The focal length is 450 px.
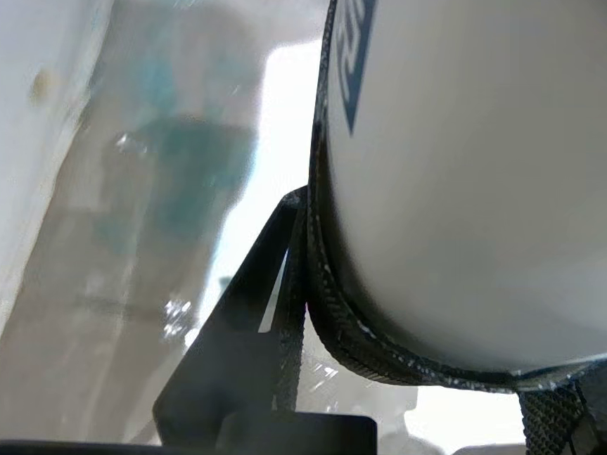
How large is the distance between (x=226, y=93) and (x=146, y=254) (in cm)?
11.4

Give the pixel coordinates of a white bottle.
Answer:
[543, 184]

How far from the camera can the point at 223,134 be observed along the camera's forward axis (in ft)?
0.973

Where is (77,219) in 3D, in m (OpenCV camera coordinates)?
(-0.127, -0.005, 0.275)

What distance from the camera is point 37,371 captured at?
255 mm

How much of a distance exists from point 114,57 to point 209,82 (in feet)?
0.186

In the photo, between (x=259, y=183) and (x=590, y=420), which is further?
(x=259, y=183)

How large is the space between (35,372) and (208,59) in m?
0.207

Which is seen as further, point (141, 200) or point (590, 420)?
point (141, 200)

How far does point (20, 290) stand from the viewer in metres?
0.263

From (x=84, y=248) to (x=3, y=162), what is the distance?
6.1 cm

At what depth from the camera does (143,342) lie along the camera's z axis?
0.870ft

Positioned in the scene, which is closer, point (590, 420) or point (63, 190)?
point (590, 420)

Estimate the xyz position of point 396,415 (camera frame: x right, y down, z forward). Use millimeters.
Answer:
(58, 118, 279)

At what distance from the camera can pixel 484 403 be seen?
28.3 cm

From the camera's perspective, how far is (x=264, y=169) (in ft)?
0.973

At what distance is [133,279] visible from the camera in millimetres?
272

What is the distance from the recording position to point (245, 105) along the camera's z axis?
30.2 cm
